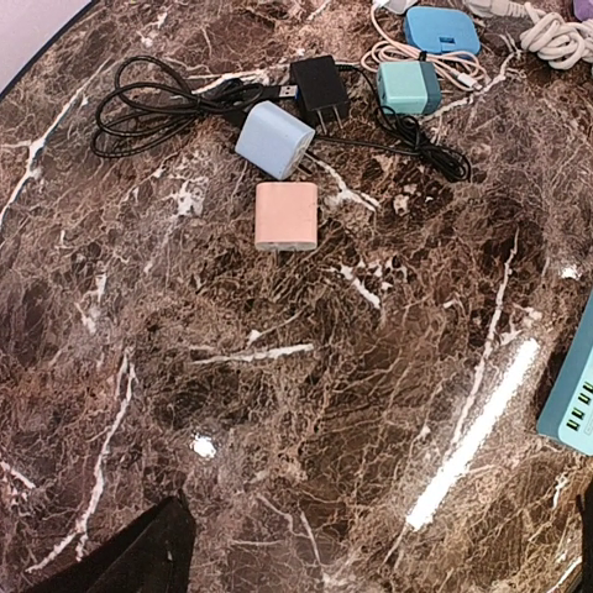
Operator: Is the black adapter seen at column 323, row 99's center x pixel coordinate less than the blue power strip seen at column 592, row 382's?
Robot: yes
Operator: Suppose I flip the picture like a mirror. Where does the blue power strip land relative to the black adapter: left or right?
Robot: left
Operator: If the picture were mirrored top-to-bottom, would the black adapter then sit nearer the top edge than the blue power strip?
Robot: no
